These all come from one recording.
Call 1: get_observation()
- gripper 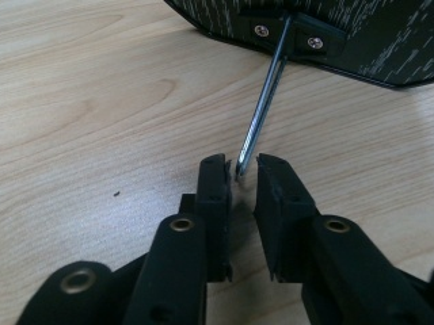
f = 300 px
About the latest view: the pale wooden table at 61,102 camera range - 14.5 cm
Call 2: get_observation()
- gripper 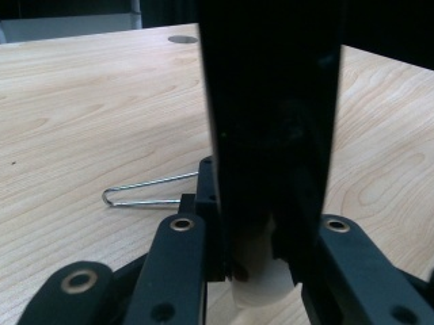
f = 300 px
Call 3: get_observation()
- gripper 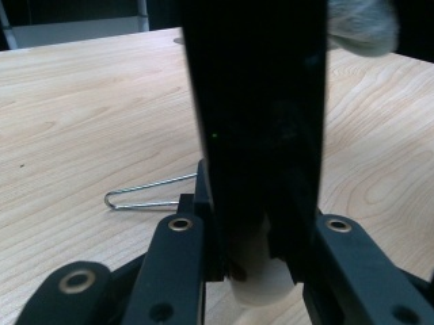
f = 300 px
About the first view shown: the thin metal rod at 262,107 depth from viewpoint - 13.2 cm
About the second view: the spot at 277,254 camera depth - 6.8 cm
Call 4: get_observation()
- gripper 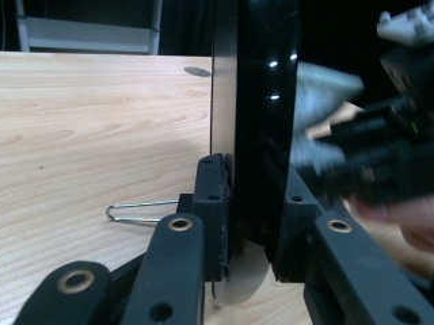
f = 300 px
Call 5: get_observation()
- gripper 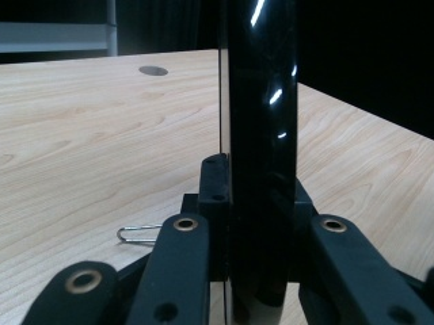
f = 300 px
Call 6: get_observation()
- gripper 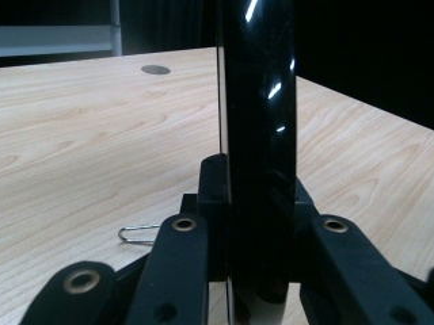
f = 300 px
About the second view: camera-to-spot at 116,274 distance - 6.5 cm
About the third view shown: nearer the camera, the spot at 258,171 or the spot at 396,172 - The spot at 258,171
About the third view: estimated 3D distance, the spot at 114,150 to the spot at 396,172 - 21.4 cm
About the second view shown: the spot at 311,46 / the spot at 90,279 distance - 6.0 cm
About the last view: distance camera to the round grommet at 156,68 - 51.3 cm
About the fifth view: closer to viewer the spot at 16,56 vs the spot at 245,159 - The spot at 245,159
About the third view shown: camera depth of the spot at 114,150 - 22.4 cm
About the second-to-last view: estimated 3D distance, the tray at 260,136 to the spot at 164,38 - 225.5 cm
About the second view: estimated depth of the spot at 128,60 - 38.2 cm
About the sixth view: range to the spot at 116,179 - 25.8 cm
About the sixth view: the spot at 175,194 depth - 25.3 cm
